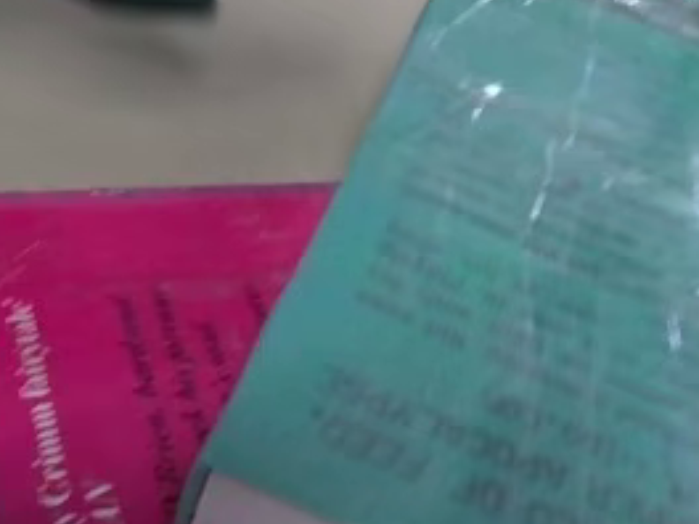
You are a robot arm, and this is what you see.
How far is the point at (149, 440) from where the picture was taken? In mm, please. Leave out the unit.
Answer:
179
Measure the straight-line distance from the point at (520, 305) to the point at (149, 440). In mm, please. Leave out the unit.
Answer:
67
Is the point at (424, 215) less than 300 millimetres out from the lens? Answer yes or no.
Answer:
Yes
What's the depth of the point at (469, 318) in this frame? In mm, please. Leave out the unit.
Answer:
174
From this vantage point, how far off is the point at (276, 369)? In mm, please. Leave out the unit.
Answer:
159
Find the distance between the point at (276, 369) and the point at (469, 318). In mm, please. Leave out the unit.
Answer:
35
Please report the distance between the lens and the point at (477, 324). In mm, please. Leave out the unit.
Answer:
173
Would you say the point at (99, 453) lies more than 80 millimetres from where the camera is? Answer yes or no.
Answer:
Yes
